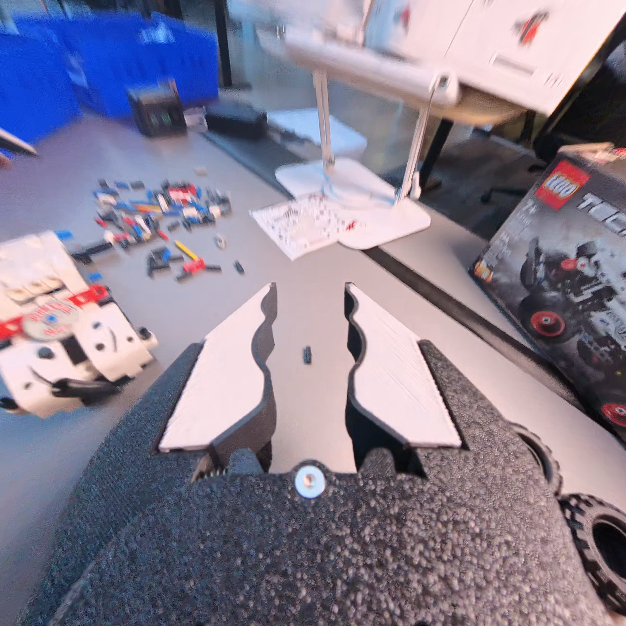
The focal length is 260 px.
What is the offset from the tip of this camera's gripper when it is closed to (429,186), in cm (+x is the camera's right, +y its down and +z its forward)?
(87.2, -93.1, 181.3)

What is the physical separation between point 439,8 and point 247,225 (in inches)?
10.40

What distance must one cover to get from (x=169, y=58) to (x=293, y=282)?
57.2cm

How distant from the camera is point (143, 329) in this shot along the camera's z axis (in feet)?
0.63

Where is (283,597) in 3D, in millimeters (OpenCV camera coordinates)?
(-4, 42, 39)

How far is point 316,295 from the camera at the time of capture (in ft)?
0.92

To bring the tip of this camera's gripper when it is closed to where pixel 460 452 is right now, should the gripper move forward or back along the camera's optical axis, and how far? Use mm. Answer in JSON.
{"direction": "back", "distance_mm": 92}

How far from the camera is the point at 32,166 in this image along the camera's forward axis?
36.8cm

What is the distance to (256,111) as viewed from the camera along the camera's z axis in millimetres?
513

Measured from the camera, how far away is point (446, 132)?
1.65m

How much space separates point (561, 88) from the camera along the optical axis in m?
0.20

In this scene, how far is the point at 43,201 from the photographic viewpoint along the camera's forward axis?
0.32 m

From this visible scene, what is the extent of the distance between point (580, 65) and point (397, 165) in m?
2.28

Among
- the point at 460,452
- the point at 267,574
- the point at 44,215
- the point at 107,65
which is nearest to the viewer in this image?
the point at 267,574

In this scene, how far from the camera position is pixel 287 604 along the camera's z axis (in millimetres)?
38

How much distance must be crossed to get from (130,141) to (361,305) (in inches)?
21.45

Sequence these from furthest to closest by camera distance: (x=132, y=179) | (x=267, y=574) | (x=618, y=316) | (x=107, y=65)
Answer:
(x=107, y=65), (x=132, y=179), (x=618, y=316), (x=267, y=574)

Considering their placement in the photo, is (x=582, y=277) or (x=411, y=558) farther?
(x=582, y=277)

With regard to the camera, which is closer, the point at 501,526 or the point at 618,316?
the point at 501,526

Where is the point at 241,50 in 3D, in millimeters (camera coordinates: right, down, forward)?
(-1079, -3947, 3943)

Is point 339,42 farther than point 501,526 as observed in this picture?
Yes

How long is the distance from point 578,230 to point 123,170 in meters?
0.55

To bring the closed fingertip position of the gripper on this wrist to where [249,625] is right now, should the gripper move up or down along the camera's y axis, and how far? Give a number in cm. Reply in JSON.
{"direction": "down", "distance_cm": 5.8}

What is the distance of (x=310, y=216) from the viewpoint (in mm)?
363

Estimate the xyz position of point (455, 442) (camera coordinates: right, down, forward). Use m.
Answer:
(0.034, 0.031, 0.063)

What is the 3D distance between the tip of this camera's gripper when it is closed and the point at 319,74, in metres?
0.33

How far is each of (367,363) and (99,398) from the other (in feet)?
0.70
